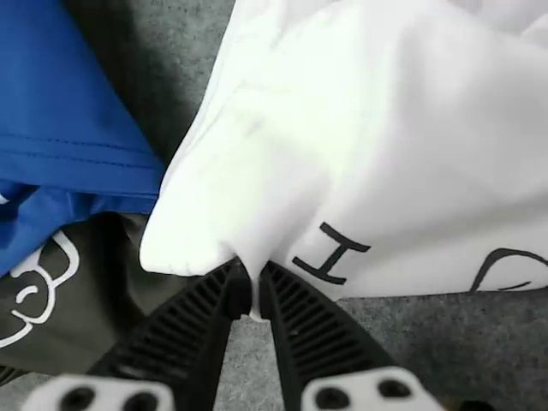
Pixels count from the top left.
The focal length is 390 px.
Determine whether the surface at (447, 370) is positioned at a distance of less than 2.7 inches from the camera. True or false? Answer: false
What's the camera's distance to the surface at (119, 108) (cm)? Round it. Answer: It's 15 centimetres away.
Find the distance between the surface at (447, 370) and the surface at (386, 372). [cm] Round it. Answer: The distance is about 11 centimetres.
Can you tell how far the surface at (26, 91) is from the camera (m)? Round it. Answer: The camera is 0.14 metres from the surface at (26, 91).
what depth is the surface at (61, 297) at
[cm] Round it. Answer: Depth: 16 centimetres.
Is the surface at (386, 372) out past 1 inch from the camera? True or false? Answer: true
